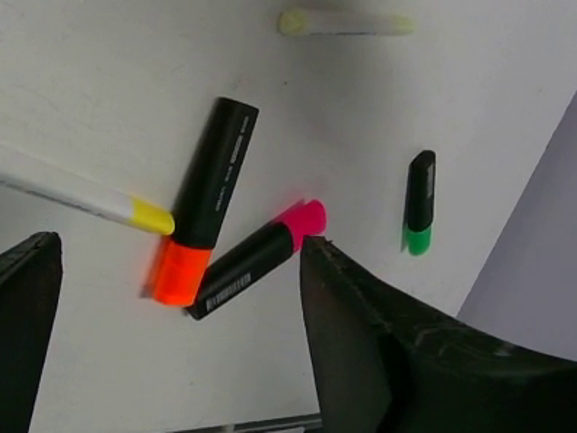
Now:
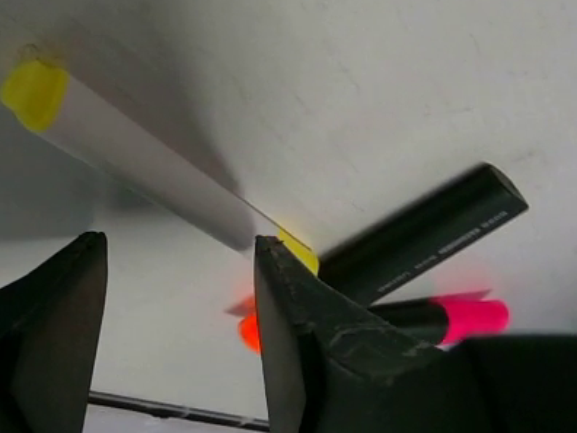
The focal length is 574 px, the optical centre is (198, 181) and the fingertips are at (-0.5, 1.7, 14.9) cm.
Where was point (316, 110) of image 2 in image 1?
[99, 99]
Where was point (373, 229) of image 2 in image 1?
[190, 175]
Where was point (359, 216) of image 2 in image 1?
[172, 168]
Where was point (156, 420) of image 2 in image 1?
out of view
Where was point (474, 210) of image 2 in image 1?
[231, 125]
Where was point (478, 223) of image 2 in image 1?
[238, 132]
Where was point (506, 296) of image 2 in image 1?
[315, 195]
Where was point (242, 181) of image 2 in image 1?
[88, 168]
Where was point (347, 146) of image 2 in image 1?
[131, 117]
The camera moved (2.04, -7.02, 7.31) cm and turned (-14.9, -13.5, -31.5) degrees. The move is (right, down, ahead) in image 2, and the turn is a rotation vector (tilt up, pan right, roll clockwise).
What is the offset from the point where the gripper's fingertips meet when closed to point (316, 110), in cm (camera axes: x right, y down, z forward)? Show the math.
In image 1: (99, 99)
Lens distortion: small
With the camera's turn undone = (99, 99) rotated by (14.9, 13.5, 31.5) degrees = (331, -62)
Disparity in y = -62 − 110 = -172 px
Pixels from centre = -62 − 181 = -243 px
Depth = (focal length × move down − pixels from centre × move ahead) / disparity = (574 × (-7.02) − (-243) × 7.31) / (-172) = (-4029.48 − (-1776.33)) / (-172) = -2253.15 / (-172) = 13.1 cm
Right of the camera = (x − centre x) × depth / focal length = (316 − 198) × 13.1 / 574 = 2.7 cm
Down from the camera = (y − centre y) × depth / focal length = (110 − 181) × 13.1 / 574 = -1.6 cm
Offset = (right, down, depth) − fingertips = (2.7, -1.6, 13.1) − (-0.5, 1.7, 14.9) = (3.2, -3.3, -1.8) cm
Between the fingers? no
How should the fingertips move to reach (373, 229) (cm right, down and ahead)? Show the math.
In image 1: (190, 175)
Lens distortion: small
With the camera's turn undone = (190, 175) rotated by (14.9, 13.5, 31.5) degrees = (370, 61)
Disparity in y = 61 − 229 = -168 px
Pixels from centre = 61 − 181 = -120 px
Depth = (focal length × move down − pixels from centre × move ahead) / disparity = (574 × (-7.02) − (-120) × 7.31) / (-168) = (-4029.48 − (-877.2)) / (-168) = -3152.28 / (-168) = 18.8 cm
Right of the camera = (x − centre x) × depth / focal length = (373 − 198) × 18.8 / 574 = 5.7 cm
Down from the camera = (y − centre y) × depth / focal length = (229 − 181) × 18.8 / 574 = 1.6 cm
Offset = (right, down, depth) − fingertips = (5.7, 1.6, 18.8) − (-0.5, 1.7, 14.9) = (6.2, -0.1, 3.9) cm
Between the fingers? no
